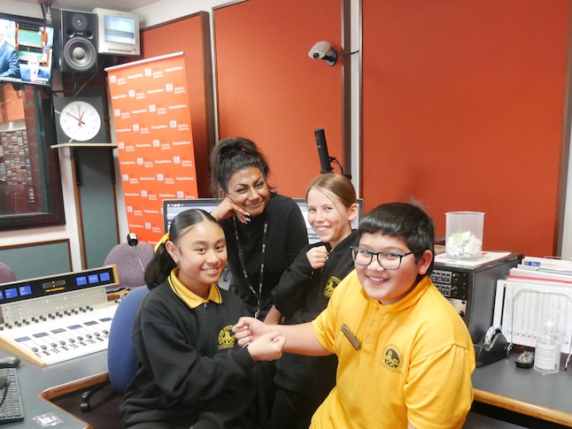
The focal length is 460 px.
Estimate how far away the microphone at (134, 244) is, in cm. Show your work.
Opposite edges: (129, 232), (143, 271)
Actual size across the view: about 23.4 cm
Size in the image = sqrt((143 - 129)^2 + (271 - 232)^2) = 41 px
Distance from the camera = focal length * actual size / size in the image = 460 * 23.4 / 41 = 262.5 cm
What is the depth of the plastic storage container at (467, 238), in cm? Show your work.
Opposite edges: (465, 211), (465, 259)
Actual size across the view: about 21.6 cm
Size in the image = 259 - 211 = 48 px
Distance from the camera = focal length * actual size / size in the image = 460 * 21.6 / 48 = 207.0 cm
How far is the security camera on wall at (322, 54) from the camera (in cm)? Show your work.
Opposite edges: (311, 47), (338, 58)
Actual size across the view: about 19.7 cm
Size in the image = sqrt((338 - 311)^2 + (58 - 47)^2) = 29 px
Distance from the camera = focal length * actual size / size in the image = 460 * 19.7 / 29 = 312.5 cm
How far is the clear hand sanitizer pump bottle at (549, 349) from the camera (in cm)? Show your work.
Opposite edges: (550, 317), (546, 374)
Actual size across the view: about 21.4 cm
Size in the image = sqrt((550 - 546)^2 + (374 - 317)^2) = 57 px
Distance from the camera = focal length * actual size / size in the image = 460 * 21.4 / 57 = 172.7 cm
